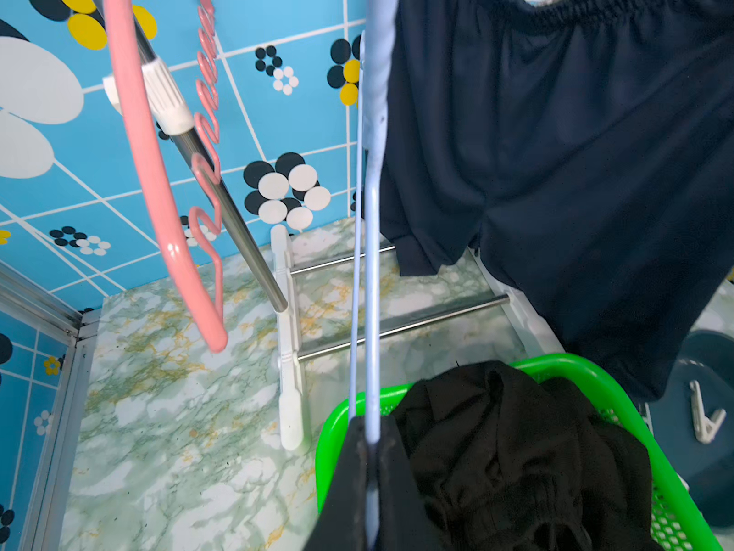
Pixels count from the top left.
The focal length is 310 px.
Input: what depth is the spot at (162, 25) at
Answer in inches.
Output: ~14.2 inches
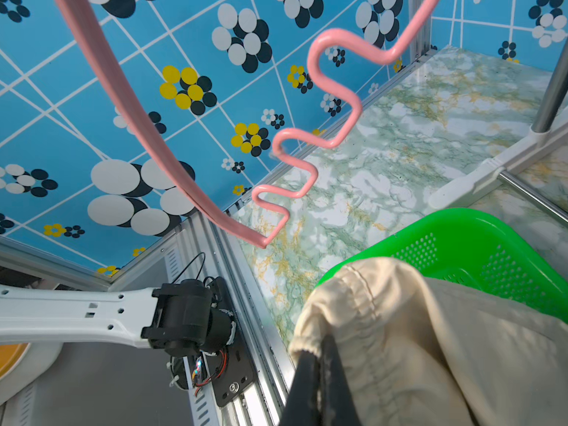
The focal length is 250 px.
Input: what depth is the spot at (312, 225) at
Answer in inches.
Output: ~19.7 inches
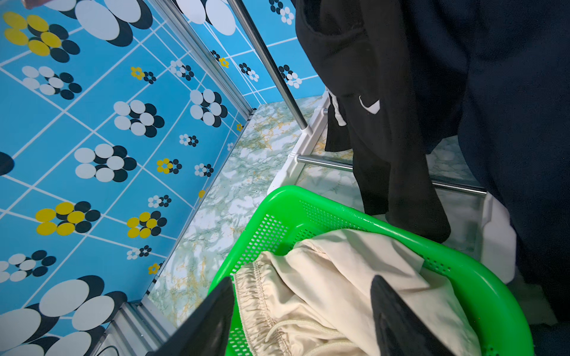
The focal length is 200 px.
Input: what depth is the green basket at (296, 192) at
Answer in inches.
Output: ~14.8 inches
